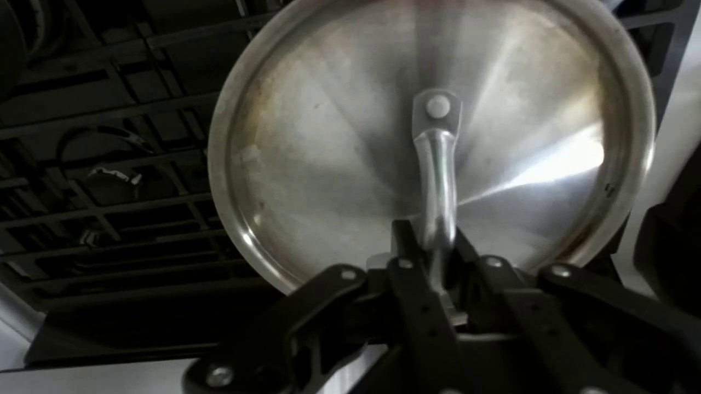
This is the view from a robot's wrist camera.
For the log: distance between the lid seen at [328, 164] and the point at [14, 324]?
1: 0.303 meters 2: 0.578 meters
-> 2: 0.578 meters
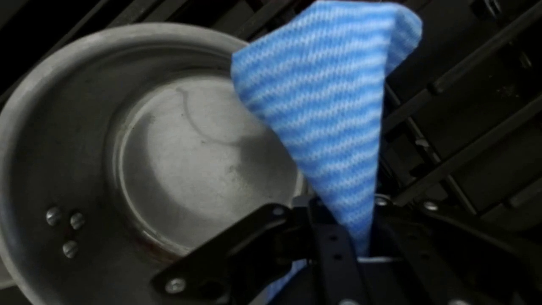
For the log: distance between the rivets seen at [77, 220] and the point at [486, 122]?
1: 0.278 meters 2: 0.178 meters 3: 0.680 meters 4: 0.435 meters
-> 1: 0.278 meters
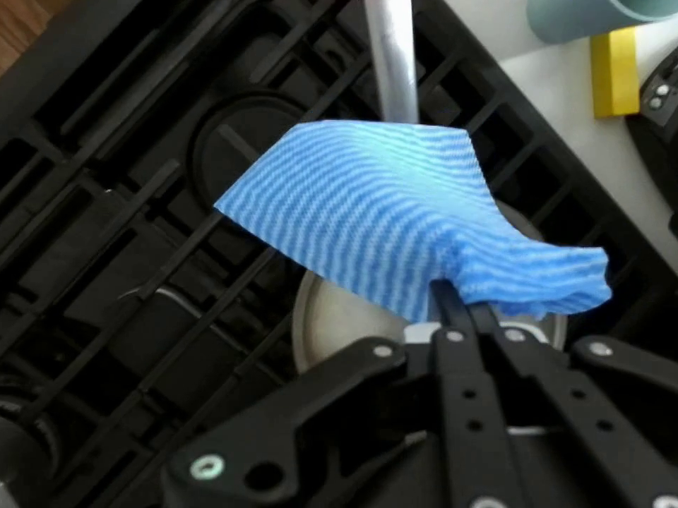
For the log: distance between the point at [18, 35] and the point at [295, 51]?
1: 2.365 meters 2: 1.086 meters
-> 2: 1.086 meters
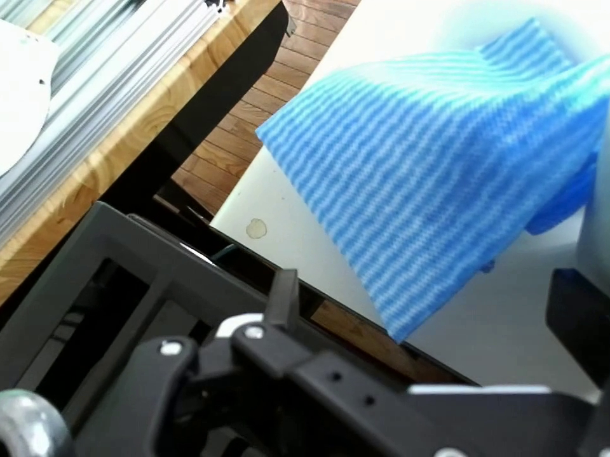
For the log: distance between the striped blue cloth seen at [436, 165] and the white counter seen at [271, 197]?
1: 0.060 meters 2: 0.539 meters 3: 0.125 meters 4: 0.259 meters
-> 3: 0.125 meters
